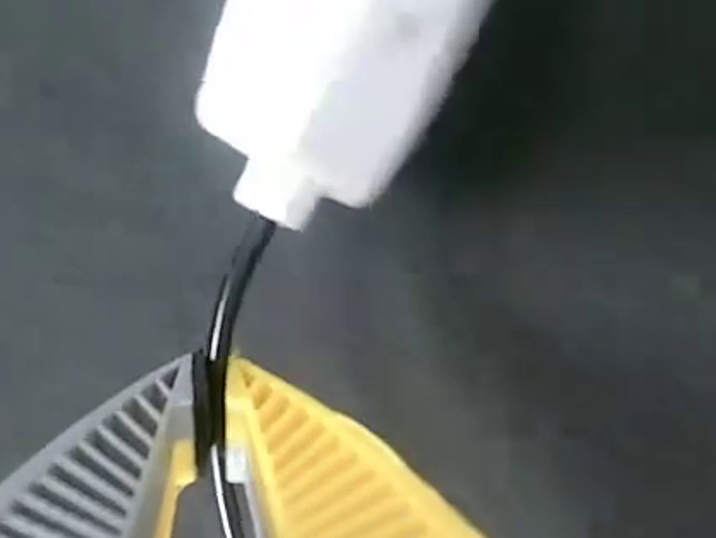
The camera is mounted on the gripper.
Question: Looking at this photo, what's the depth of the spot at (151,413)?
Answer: around 110 mm

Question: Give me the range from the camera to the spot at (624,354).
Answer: around 144 mm

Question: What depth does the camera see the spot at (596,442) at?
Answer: around 151 mm

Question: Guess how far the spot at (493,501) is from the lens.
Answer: around 163 mm

